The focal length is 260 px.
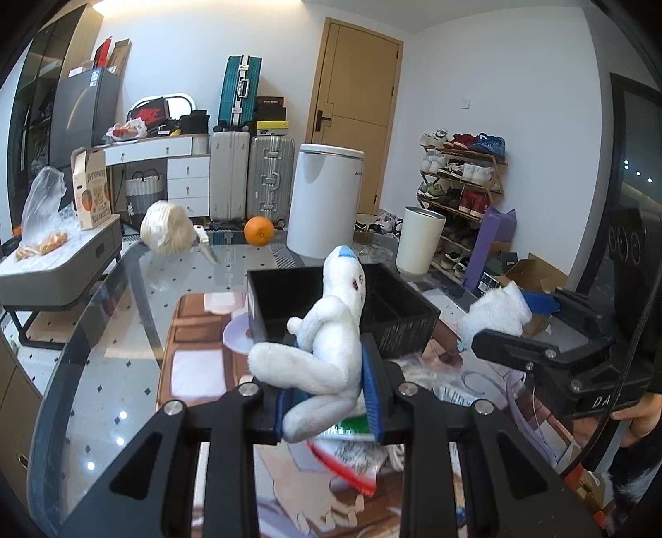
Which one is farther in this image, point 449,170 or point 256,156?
point 256,156

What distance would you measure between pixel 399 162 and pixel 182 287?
8.384 feet

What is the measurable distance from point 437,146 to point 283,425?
1984 mm

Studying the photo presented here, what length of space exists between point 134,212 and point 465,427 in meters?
2.351

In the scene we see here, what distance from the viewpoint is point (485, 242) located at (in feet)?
4.372

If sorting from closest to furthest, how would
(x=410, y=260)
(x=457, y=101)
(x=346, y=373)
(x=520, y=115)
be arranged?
(x=346, y=373) → (x=410, y=260) → (x=520, y=115) → (x=457, y=101)

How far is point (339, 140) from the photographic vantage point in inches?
91.67

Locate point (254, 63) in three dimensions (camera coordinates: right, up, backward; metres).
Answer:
(-0.567, 1.587, -1.359)

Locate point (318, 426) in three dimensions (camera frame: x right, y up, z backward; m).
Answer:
(-0.004, -0.051, -0.075)

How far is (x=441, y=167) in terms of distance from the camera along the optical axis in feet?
5.244

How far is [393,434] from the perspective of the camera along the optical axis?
2.59 inches

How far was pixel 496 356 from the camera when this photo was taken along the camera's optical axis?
0.392 ft

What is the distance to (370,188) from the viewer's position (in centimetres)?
270.9

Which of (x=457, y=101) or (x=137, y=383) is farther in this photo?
(x=457, y=101)

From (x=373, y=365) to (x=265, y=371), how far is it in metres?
0.042

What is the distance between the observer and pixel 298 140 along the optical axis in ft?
7.192

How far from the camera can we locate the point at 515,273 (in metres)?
1.171

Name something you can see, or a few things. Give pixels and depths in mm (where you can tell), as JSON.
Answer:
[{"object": "open black box", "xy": [396, 316]}, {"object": "white plush toy", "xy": [327, 331], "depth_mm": 105}, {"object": "glass table", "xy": [103, 339]}]
